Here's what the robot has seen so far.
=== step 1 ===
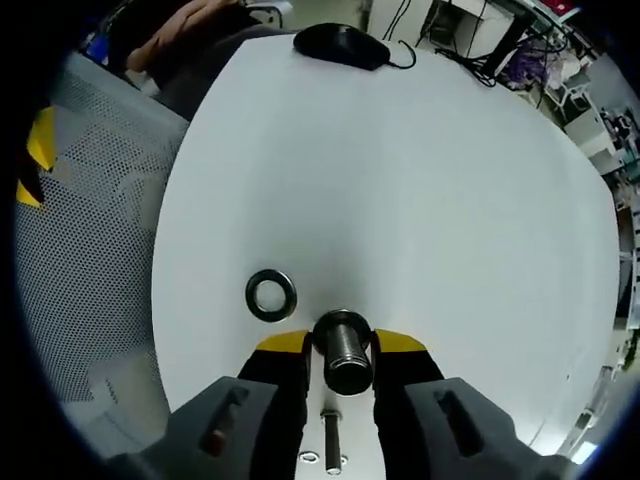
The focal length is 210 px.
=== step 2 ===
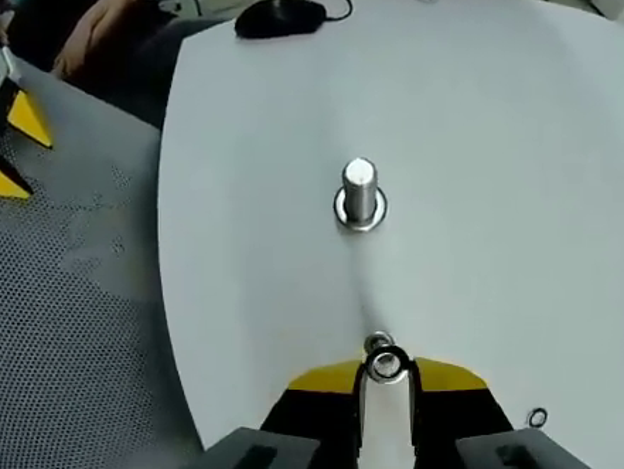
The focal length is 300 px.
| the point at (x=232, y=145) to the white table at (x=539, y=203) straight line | 27 cm |
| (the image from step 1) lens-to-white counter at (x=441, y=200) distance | 15 cm |
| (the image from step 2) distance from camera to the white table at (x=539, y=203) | 20 cm |
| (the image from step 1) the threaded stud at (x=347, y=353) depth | 8 cm |
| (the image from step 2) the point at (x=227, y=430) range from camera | 19 cm |
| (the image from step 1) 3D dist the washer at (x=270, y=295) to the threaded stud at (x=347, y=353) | 8 cm |
